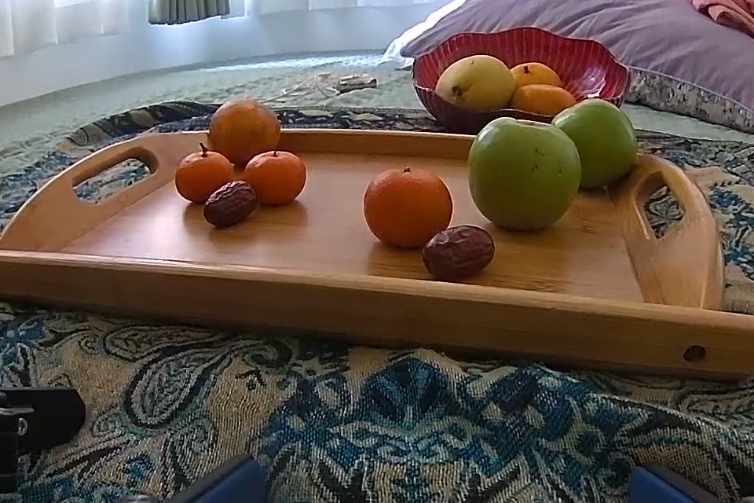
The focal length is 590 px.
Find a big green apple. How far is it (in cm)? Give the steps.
Location: (524, 167)
Edges: (468, 167), (579, 183)
Apparent size = sqrt((579 - 468)**2 + (183 - 167)**2) = 112 px
Real size ~ 5.4 cm
Distance = focal length * real size / apparent size = 590 * 5.4 / 112 = 28.4 cm
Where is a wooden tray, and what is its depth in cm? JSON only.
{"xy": [100, 258], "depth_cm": 21.2}
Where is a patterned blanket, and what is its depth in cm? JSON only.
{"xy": [437, 490], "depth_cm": 14.8}
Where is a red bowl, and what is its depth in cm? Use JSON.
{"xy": [584, 67], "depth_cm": 57.8}
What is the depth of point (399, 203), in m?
0.26
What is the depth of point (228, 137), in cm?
36.8
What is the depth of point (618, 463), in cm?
15.0
